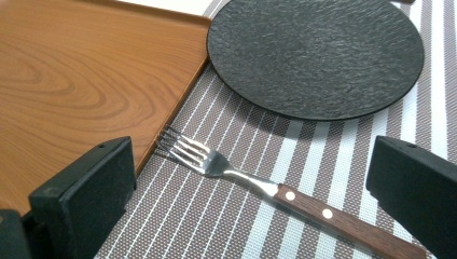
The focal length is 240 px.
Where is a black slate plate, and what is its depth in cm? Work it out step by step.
Position in the image: (319, 58)
Edges: (211, 60), (423, 60)
Size in pixels = 423 - 211 = 212 px
Real size ~ 19.3 cm
Depth = focal length * real size / size in pixels = 240 * 19.3 / 212 = 21.8 cm
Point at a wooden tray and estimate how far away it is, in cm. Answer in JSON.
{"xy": [104, 58], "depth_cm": 27.3}
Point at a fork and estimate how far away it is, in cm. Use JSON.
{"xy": [207, 162], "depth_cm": 19.8}
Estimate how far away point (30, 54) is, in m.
0.29
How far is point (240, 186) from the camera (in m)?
0.19
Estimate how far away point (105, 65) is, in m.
0.27
